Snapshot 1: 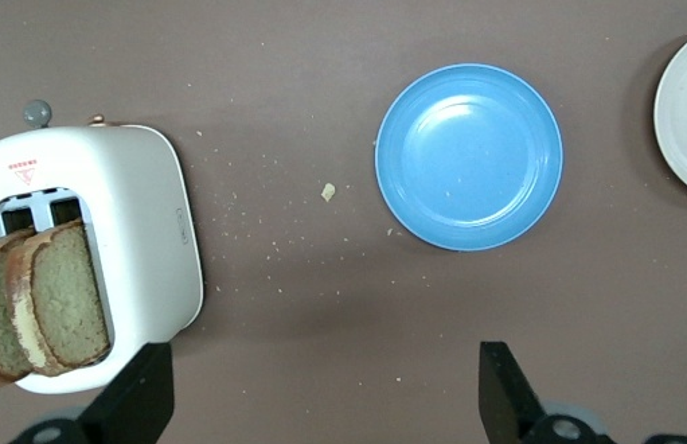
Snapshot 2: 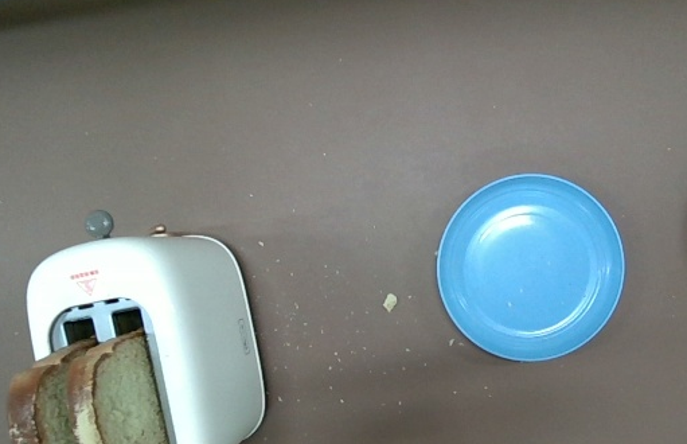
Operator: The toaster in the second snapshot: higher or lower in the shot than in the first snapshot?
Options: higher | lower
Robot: lower
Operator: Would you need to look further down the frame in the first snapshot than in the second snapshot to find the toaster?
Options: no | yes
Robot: no
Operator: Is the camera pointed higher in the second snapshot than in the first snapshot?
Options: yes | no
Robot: yes
